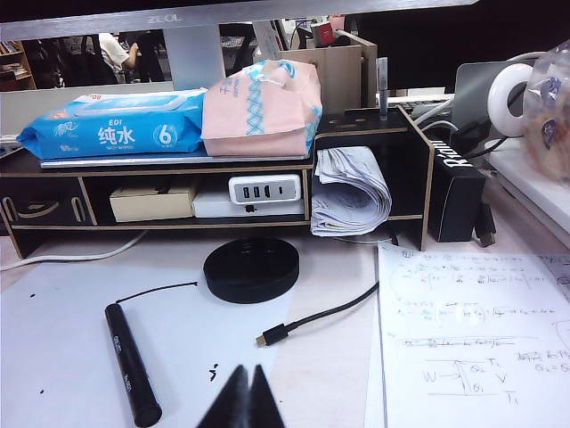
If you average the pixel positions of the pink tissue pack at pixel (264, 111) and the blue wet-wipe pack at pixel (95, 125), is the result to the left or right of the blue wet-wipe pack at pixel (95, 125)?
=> Right
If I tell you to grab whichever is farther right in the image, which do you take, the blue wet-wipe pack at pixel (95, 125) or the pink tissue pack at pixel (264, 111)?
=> The pink tissue pack
